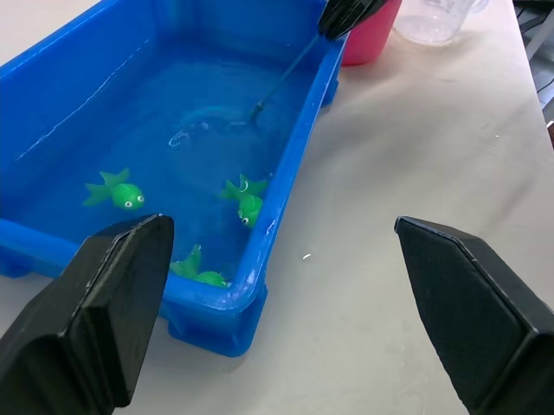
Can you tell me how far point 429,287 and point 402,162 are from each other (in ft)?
0.77

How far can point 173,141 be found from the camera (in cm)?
25.8

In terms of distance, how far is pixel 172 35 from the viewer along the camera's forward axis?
1.062 ft

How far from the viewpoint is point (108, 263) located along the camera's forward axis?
6.5 centimetres

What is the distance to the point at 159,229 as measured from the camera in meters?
0.09

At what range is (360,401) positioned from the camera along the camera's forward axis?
7.00 inches

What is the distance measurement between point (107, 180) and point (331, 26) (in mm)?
185

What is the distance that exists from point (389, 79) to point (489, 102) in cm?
11.0

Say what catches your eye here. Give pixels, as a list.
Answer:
- clear cup (430, 20)

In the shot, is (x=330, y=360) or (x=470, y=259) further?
(x=330, y=360)

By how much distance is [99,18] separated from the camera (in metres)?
0.24

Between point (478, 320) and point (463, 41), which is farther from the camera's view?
point (463, 41)

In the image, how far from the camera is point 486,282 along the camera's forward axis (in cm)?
6.4

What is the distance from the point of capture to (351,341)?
0.643ft

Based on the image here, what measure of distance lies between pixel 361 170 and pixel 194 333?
185mm

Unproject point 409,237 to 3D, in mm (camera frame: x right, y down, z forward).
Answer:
(38, 8, 95)

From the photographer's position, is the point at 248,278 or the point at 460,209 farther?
the point at 460,209

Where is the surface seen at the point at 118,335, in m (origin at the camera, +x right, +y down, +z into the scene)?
(-0.029, 0.023, 0.062)
